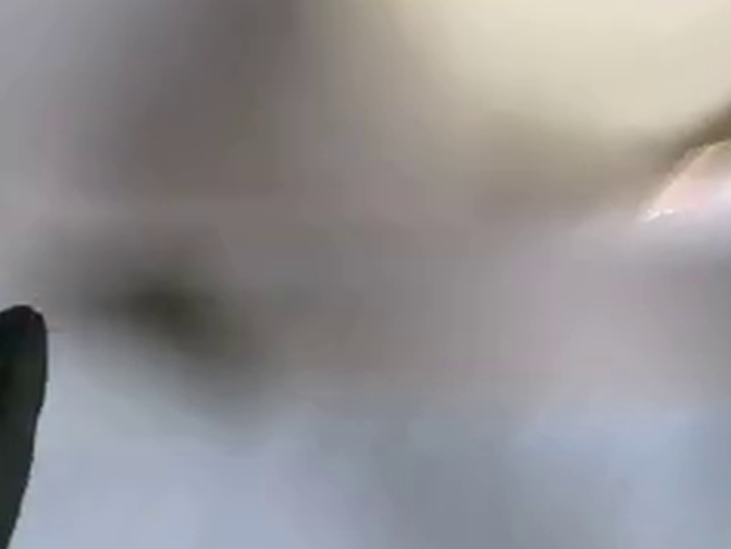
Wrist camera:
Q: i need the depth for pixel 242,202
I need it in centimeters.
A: 32.4
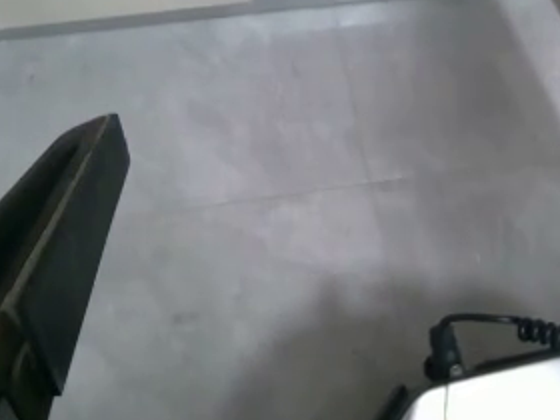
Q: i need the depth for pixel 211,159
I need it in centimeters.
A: 85.6
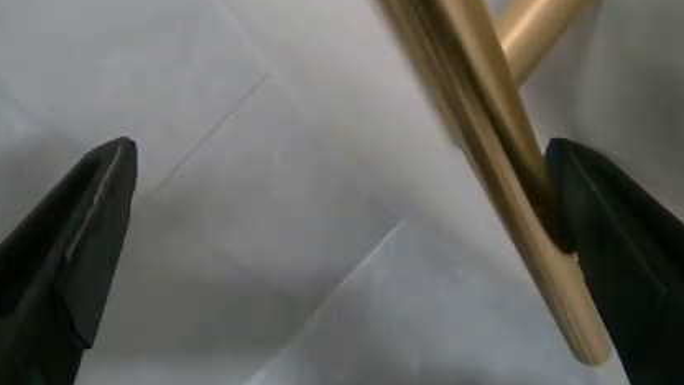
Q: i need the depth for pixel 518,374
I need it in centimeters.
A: 72.6
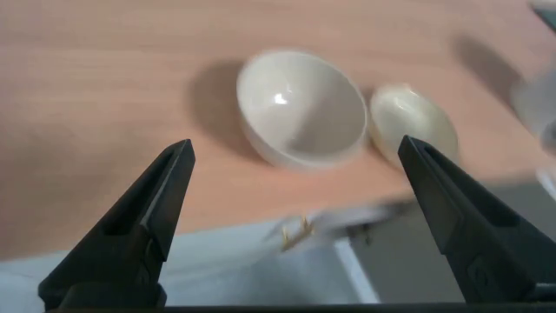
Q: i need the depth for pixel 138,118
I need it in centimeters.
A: 29.1
